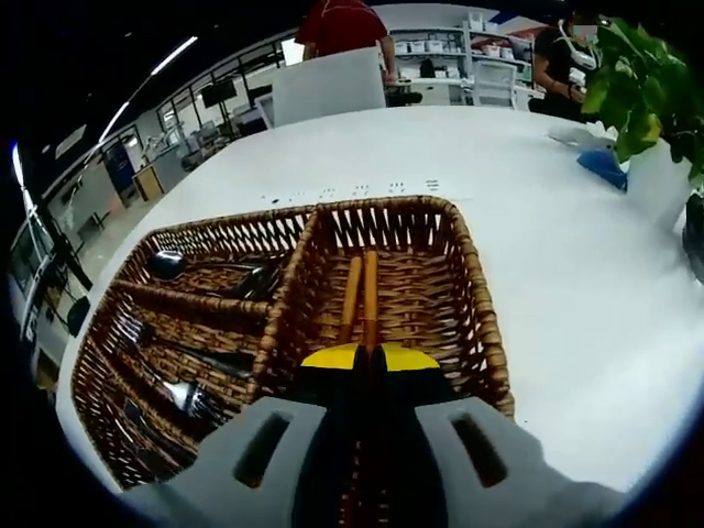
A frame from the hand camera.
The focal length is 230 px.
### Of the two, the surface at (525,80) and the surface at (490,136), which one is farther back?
The surface at (525,80)

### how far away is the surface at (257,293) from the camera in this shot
16.6 cm

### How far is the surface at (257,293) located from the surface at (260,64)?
519.9 cm

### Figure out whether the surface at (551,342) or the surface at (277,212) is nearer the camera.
The surface at (551,342)

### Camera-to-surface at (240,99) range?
361.9 cm

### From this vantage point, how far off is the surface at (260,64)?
324.3 cm

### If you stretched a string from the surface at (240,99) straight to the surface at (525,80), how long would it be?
514.9 cm

